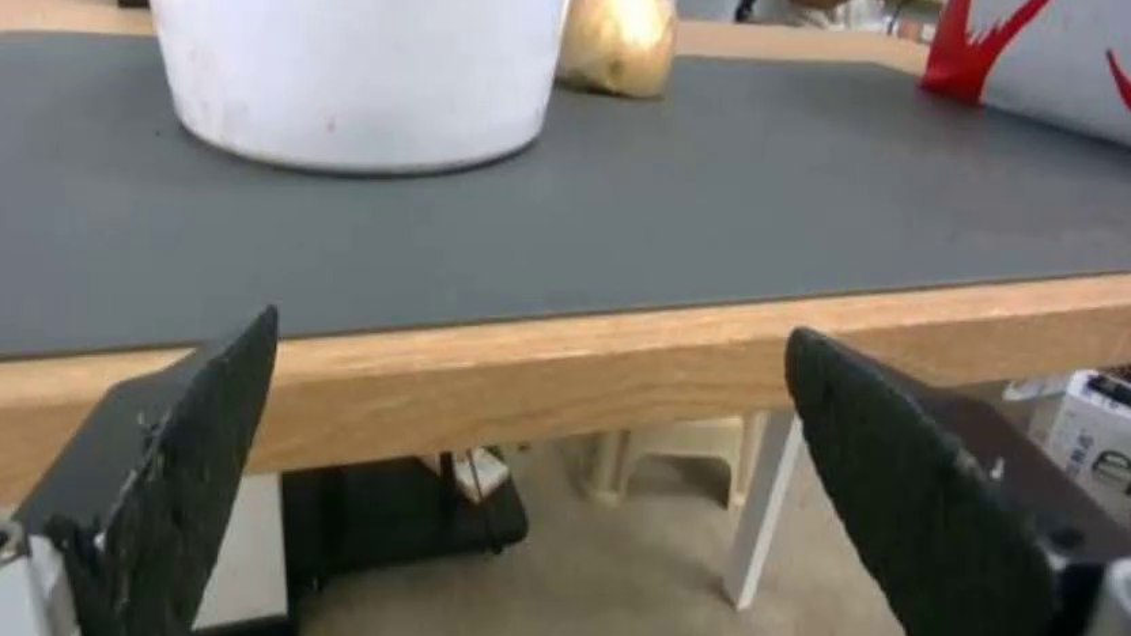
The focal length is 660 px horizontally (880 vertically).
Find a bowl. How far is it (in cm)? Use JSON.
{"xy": [356, 10], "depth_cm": 25.6}
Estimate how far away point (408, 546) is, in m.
1.207
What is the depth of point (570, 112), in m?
0.414
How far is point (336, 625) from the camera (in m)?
1.137
